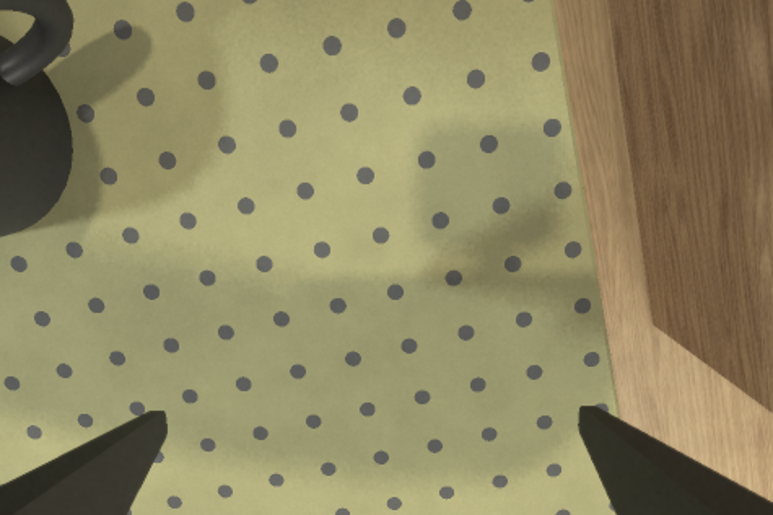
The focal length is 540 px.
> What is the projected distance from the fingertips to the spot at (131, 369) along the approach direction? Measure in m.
Estimated 0.092 metres.
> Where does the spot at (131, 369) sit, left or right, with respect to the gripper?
For the spot at (131, 369), it's left.
